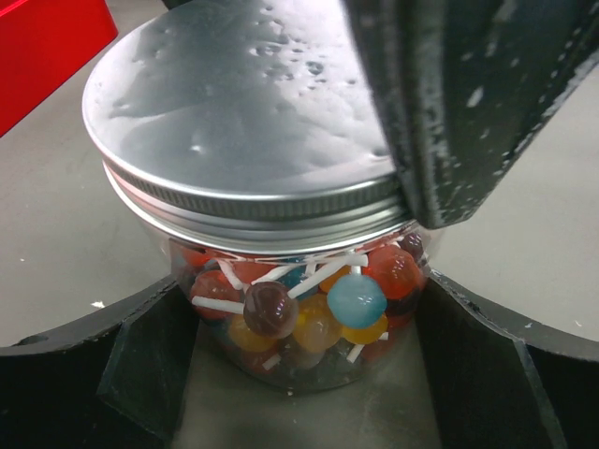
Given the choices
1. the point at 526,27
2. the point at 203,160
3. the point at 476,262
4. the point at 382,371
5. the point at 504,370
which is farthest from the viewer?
the point at 476,262

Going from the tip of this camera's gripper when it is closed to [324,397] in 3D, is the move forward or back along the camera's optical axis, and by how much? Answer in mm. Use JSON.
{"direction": "back", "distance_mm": 23}

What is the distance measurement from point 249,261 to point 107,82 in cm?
4.5

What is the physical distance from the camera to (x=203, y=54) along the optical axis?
75 millimetres

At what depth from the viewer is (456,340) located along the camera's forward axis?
101mm

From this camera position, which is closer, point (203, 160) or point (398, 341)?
point (203, 160)

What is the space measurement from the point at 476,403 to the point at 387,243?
0.051 metres

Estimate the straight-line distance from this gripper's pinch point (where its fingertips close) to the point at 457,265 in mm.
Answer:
65

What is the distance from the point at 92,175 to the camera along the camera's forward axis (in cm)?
20.4

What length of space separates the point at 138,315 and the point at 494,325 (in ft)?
0.282

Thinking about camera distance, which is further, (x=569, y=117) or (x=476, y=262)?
(x=569, y=117)

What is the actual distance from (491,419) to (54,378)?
8.9cm

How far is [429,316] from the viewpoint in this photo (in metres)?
0.124

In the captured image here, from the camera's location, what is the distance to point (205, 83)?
69 mm

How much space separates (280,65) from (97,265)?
140 mm

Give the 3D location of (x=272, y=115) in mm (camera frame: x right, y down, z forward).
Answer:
(-5, -19, 62)

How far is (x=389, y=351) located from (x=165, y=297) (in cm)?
7.7

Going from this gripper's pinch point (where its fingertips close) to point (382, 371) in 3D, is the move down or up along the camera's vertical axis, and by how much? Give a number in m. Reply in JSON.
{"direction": "down", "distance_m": 0.034}

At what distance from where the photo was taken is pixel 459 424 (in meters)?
0.100

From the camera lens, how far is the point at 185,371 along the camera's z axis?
124mm

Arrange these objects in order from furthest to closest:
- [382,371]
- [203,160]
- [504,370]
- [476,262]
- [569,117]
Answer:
[569,117], [476,262], [382,371], [504,370], [203,160]

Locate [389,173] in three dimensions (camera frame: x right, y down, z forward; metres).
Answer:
(0.012, -0.008, 0.053)

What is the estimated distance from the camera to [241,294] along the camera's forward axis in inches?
3.21

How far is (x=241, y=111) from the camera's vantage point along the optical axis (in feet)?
0.206

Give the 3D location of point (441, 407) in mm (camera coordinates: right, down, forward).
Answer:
(43, 57, 114)

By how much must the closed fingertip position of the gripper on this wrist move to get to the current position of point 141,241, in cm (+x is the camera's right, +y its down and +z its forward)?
(-7.8, -1.1, 2.4)
